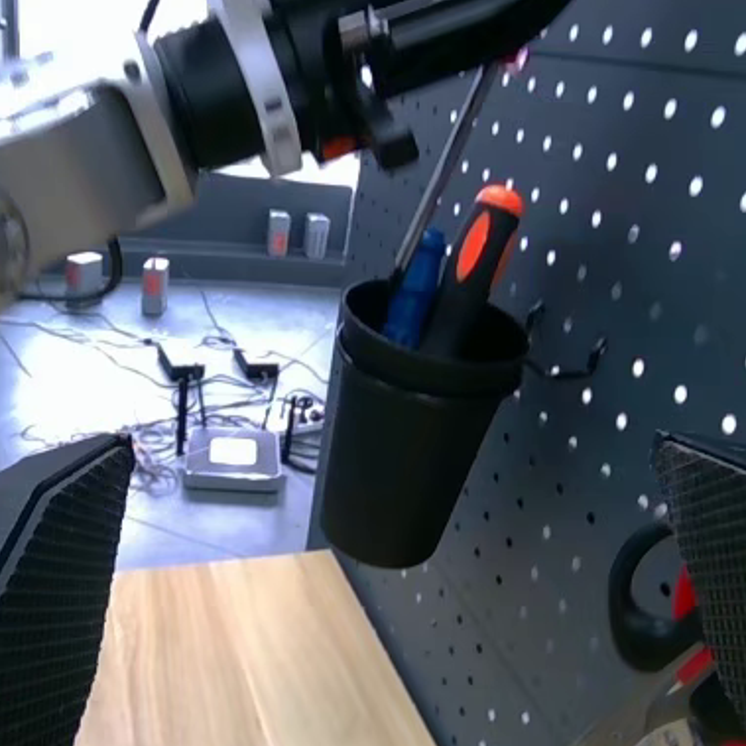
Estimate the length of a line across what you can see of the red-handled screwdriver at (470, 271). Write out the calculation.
Actual size: about 2.1 cm
Opposite edges: (448, 262), (495, 282)
Size in pixels = sqrt((495 - 448)^2 + (282 - 262)^2) = 51 px
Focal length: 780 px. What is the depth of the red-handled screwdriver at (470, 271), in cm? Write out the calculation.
Depth = focal length * actual size / size in pixels = 780 * 2.1 / 51 = 32.1 cm
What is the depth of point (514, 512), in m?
0.38
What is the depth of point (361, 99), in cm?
23.6
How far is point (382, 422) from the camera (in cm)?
30.9
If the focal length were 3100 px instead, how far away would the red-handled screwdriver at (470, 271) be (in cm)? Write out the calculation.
Depth = focal length * actual size / size in pixels = 3100 * 2.1 / 51 = 127.6 cm
